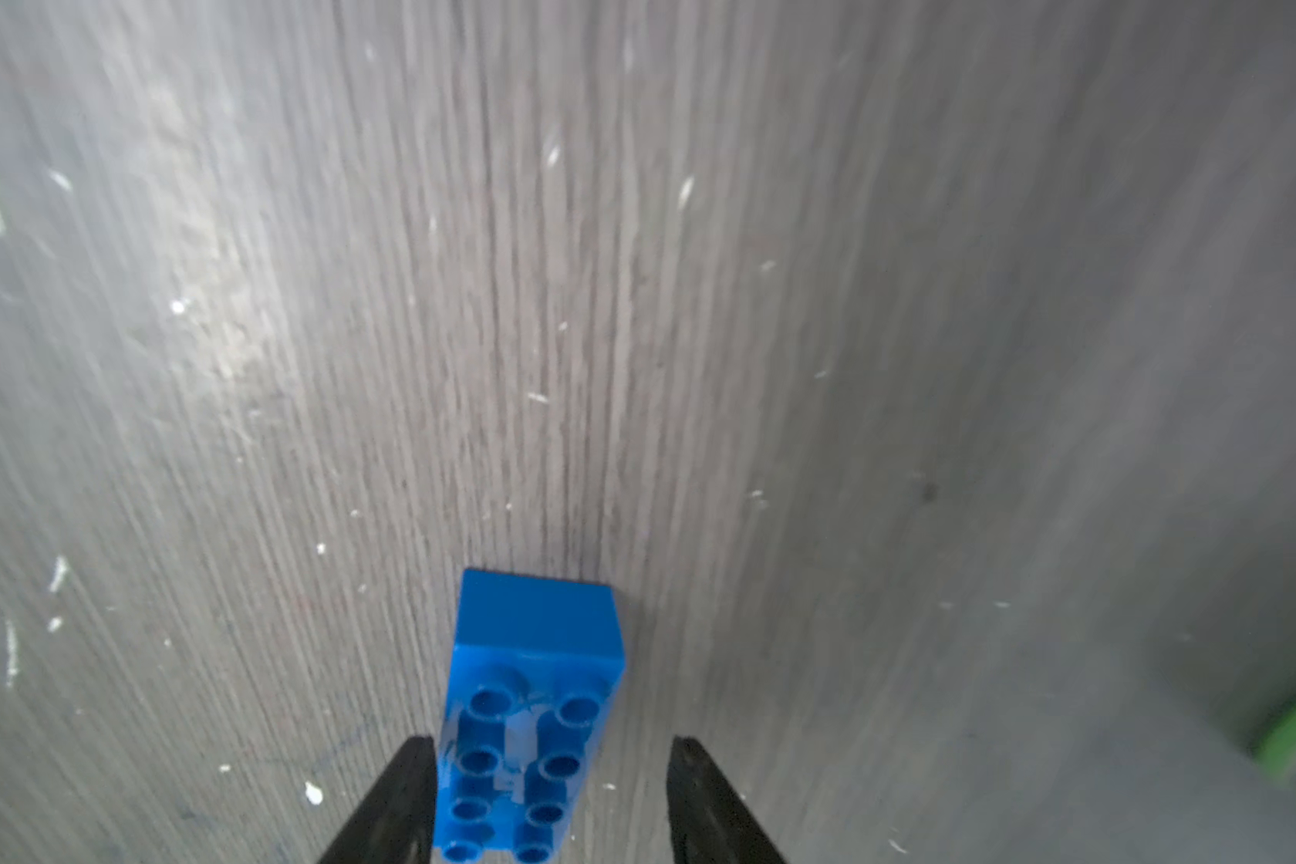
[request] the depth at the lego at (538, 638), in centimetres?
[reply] Its depth is about 9.3 centimetres.
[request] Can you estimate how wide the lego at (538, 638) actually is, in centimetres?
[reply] That'd be about 3.0 centimetres.
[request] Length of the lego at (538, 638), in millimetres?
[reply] Around 61 millimetres, longest side.
